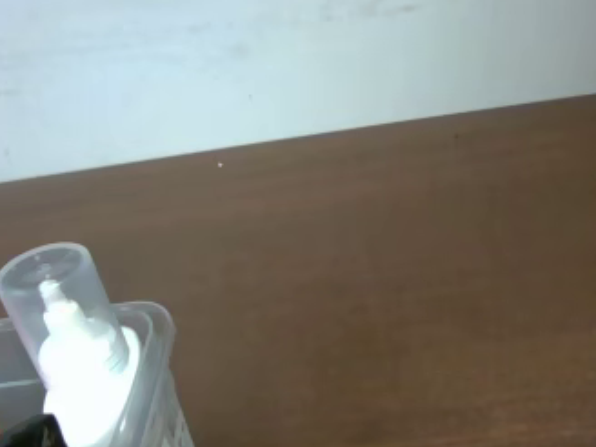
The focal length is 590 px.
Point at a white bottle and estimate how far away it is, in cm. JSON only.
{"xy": [88, 360], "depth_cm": 20.2}
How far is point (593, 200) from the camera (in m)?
0.452
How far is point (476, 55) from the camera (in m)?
0.593
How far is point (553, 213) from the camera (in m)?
0.445
